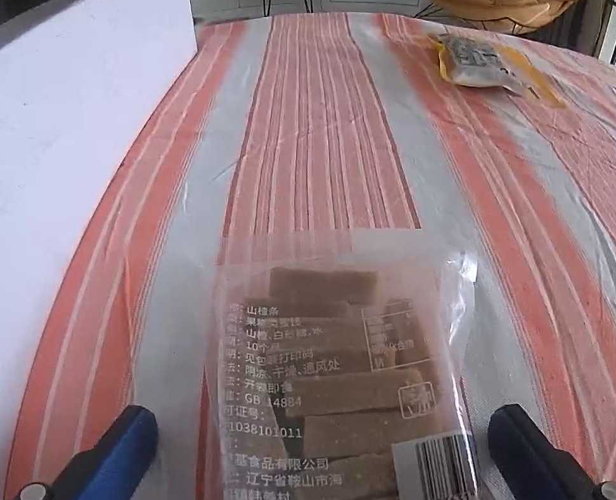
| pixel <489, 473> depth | 9.1 centimetres. |
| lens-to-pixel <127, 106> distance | 21.1 centimetres. |
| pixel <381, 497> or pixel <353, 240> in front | Pixel <381, 497>. |
